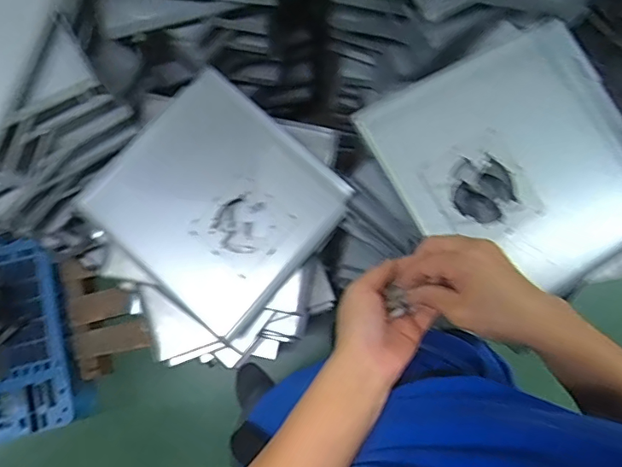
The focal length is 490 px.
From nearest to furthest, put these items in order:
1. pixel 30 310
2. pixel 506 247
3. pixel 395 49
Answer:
pixel 506 247
pixel 395 49
pixel 30 310

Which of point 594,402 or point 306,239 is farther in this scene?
point 306,239

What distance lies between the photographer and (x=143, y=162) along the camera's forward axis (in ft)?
2.666

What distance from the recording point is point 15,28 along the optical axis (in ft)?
2.261

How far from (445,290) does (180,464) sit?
3.737 ft

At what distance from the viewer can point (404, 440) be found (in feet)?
1.247

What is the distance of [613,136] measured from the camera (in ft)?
2.159

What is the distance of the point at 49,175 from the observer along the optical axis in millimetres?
746

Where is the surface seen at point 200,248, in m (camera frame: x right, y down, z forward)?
(-0.180, 0.025, 0.799)

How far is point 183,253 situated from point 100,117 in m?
0.246

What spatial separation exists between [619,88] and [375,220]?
0.838 metres

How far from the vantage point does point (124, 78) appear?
79.9 centimetres

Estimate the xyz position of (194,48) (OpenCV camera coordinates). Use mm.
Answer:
(-195, -311, 822)

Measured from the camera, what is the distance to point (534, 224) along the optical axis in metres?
0.653

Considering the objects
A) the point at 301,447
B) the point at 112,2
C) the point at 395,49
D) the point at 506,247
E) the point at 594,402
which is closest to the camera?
the point at 301,447

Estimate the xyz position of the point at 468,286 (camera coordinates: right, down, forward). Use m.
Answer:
(0.137, 0.046, 0.422)

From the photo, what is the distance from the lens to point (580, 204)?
66.1cm

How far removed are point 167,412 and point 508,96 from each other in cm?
115.1

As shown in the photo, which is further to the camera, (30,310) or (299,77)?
(30,310)

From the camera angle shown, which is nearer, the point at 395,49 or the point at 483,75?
the point at 483,75

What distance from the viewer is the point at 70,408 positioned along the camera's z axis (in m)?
1.209

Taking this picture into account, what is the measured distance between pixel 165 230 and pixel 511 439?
2.020ft

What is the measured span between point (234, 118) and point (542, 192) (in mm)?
484
